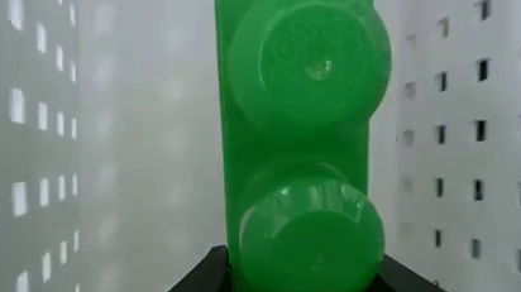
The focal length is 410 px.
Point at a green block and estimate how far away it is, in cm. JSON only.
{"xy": [302, 39], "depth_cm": 6.8}
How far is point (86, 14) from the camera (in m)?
0.152
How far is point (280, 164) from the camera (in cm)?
8.4
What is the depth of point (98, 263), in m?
0.157
